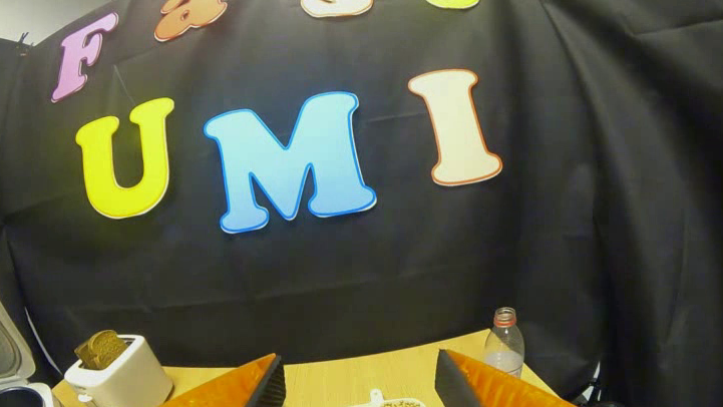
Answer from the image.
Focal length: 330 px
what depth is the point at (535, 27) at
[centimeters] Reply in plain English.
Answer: About 63.9 centimeters.
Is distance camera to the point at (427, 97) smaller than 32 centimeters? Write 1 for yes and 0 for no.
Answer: 0
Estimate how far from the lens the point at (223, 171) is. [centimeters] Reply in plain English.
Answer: Looks like 66.4 centimeters.
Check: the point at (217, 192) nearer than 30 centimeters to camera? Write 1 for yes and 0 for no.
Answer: 0
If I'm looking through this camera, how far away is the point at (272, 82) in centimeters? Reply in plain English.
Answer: Around 66.6 centimeters.
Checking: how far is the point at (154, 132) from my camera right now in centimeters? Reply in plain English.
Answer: Approximately 64.5 centimeters.
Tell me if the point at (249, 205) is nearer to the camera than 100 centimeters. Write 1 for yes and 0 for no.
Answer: 1
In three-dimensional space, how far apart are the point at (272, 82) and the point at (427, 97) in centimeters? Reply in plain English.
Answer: 35.0 centimeters
